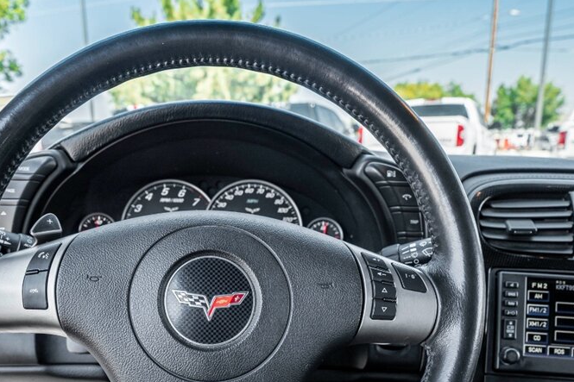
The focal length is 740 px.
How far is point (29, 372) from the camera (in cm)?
71.2
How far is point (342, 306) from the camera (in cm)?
54.9
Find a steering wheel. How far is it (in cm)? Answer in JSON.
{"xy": [205, 317], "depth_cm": 53.8}
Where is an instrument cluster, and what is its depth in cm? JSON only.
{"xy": [221, 201], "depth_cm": 80.8}
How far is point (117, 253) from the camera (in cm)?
54.9
